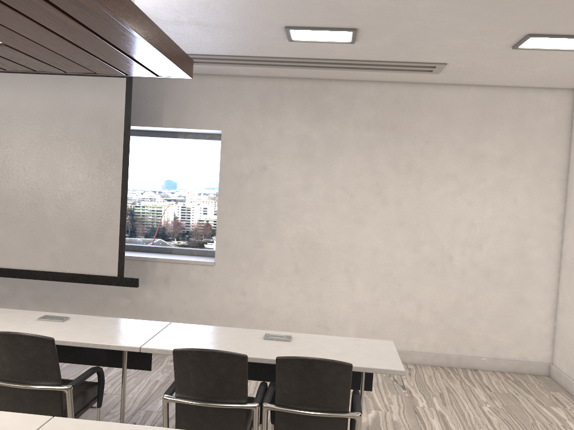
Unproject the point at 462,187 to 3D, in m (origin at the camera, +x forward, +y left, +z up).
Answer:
(5.28, -1.81, 0.29)

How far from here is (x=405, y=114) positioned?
5296 millimetres

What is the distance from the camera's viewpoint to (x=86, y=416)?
374 cm

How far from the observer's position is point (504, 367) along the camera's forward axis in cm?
528

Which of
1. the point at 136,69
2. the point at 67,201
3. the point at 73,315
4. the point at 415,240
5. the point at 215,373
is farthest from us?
the point at 415,240

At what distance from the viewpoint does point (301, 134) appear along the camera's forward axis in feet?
17.7

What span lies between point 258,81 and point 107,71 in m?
2.24

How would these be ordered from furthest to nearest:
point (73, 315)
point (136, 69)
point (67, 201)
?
point (67, 201)
point (73, 315)
point (136, 69)

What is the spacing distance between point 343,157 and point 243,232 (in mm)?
1331

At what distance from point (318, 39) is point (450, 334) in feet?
10.8

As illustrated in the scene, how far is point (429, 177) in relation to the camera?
5303 millimetres

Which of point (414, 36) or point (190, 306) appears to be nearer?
point (414, 36)

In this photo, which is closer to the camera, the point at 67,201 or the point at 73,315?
the point at 73,315

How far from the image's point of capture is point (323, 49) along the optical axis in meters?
4.26

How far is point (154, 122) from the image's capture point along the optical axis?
5.53 meters

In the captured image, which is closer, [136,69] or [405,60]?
[136,69]

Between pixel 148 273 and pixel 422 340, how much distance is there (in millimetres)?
3040

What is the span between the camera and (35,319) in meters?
3.39

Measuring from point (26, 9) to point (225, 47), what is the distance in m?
2.27

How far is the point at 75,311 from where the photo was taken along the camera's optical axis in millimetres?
5702

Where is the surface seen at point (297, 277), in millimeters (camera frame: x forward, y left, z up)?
(5466, -117, -672)

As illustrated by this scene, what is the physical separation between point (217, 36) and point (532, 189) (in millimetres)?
3463

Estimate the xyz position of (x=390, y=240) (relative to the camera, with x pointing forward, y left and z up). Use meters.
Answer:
(5.36, -1.09, -0.27)
